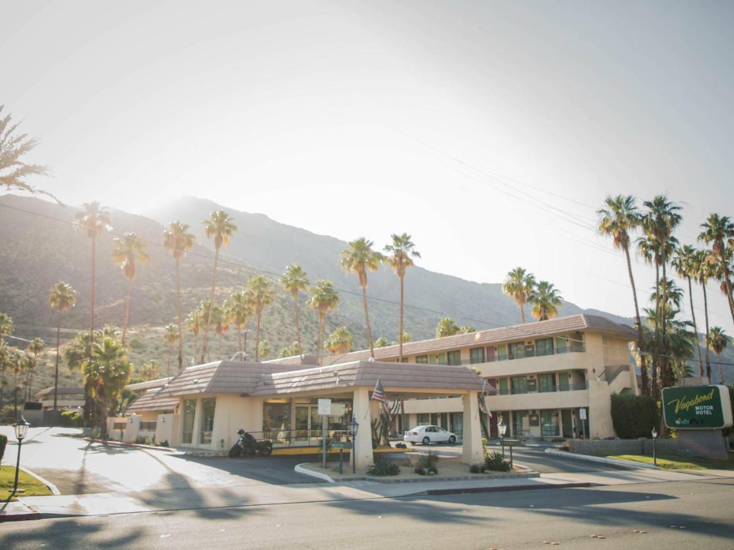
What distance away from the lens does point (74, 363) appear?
2261 inches

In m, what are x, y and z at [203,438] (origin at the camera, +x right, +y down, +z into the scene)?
(-9.04, 9.04, 31.35)

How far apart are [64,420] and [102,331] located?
17048 mm

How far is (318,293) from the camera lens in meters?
57.4

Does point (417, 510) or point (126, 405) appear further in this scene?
point (126, 405)

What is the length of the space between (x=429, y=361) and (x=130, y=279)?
31984 mm

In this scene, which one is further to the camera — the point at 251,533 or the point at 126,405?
the point at 126,405

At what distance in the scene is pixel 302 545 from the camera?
985 cm

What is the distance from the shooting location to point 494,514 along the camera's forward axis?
14.0 m

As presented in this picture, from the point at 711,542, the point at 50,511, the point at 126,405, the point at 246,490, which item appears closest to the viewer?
the point at 711,542

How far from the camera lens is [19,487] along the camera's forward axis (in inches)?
636

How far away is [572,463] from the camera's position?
31570 mm

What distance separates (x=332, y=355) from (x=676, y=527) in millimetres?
58870

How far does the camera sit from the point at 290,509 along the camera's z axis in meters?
14.8

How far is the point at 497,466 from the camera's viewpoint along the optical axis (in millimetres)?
25037

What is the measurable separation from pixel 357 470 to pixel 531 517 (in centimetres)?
1075

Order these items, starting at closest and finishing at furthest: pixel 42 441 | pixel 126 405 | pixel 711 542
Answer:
pixel 711 542 → pixel 42 441 → pixel 126 405

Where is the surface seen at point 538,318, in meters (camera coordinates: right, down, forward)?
(17.45, 4.48, 58.47)

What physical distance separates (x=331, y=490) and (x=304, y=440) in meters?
14.3

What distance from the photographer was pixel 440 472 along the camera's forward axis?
2382 centimetres

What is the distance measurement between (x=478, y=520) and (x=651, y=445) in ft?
98.1

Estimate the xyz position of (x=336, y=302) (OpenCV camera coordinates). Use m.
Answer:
(-3.09, 2.76, 57.69)

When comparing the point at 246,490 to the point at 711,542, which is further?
the point at 246,490
